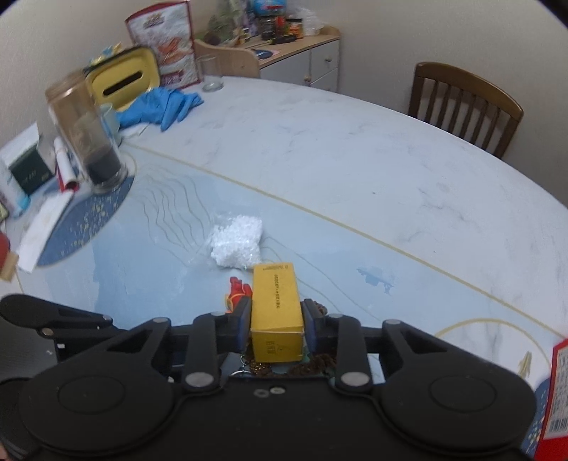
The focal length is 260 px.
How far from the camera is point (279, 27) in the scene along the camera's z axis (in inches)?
28.04

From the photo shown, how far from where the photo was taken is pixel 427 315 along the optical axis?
202 mm

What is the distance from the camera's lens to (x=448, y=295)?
211 millimetres

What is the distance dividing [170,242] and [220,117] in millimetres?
269

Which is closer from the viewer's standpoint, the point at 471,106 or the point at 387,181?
the point at 387,181

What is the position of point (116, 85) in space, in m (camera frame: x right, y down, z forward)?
(-0.337, -0.328, 0.402)

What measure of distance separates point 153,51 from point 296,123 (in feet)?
1.264

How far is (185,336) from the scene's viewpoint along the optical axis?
8.6cm

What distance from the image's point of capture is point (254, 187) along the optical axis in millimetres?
304

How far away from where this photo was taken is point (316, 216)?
0.894 ft

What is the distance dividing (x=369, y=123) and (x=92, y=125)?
412 mm

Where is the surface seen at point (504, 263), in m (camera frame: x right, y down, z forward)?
(0.262, 0.025, 0.223)

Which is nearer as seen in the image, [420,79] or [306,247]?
[306,247]

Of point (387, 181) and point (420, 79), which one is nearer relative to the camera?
point (387, 181)

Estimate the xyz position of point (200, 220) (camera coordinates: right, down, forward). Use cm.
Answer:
(-8.5, -2.4, 27.8)

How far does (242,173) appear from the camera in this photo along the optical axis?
1.054 feet

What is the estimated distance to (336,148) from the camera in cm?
34.6

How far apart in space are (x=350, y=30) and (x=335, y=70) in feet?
0.652

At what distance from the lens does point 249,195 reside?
0.296 m

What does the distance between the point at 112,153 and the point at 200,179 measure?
0.141 m

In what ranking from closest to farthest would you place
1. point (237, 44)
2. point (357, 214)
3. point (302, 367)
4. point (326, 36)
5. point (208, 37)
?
point (302, 367) < point (357, 214) < point (208, 37) < point (237, 44) < point (326, 36)

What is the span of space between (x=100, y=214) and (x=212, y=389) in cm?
33.7

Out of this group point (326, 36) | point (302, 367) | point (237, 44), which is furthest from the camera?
point (326, 36)
